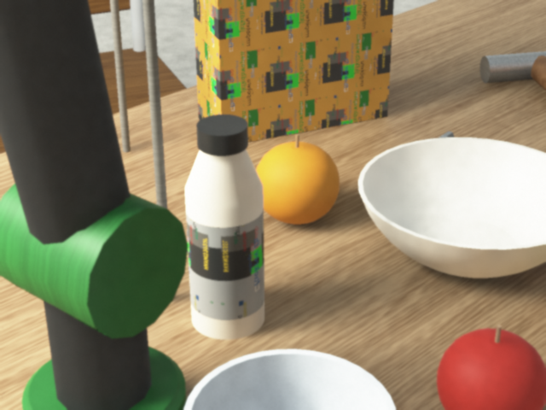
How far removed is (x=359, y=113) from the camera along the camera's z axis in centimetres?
91.7

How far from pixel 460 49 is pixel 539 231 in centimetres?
39.8

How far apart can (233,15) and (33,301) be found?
29.3 cm

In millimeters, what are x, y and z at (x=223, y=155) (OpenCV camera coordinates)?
(-28, -29, 584)

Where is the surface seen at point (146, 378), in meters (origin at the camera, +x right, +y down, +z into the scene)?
(-0.067, 0.092, 0.535)

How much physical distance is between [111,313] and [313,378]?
99mm

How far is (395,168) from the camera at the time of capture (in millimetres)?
760

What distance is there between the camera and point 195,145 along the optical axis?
88.1 centimetres

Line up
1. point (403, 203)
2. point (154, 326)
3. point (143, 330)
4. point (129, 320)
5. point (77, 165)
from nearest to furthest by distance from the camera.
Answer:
point (77, 165) → point (129, 320) → point (143, 330) → point (154, 326) → point (403, 203)

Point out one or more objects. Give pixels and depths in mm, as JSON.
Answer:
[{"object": "bowl", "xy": [461, 204], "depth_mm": 769}]

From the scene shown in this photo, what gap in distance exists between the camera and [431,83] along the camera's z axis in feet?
3.29

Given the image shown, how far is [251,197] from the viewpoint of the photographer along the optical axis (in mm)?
597

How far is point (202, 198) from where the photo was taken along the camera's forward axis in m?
0.59

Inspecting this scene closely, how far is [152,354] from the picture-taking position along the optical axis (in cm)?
56.8

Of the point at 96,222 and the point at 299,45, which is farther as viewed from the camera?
the point at 299,45

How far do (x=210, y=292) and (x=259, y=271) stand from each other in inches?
1.31

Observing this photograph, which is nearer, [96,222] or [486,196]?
[96,222]

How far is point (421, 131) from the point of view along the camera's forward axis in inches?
35.63
